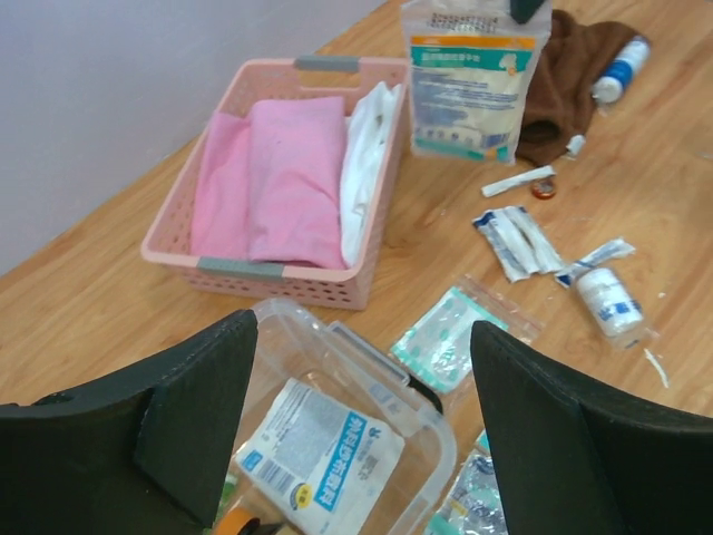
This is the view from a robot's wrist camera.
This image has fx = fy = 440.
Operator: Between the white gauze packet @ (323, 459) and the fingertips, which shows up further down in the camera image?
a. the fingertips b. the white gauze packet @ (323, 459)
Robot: b
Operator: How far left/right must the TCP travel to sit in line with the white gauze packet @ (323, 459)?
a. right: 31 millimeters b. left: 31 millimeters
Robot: b
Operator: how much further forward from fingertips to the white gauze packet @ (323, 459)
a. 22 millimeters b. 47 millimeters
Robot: a
